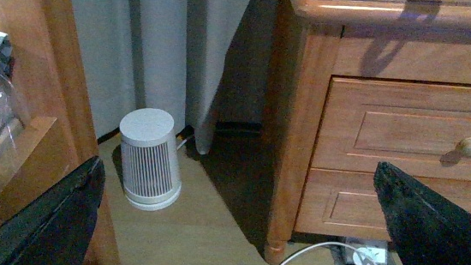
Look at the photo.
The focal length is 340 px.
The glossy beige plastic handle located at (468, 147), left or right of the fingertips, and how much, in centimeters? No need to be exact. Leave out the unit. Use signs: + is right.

31

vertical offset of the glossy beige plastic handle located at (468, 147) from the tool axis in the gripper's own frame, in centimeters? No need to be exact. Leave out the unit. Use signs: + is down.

19

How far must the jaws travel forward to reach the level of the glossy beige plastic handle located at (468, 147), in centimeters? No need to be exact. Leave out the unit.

25

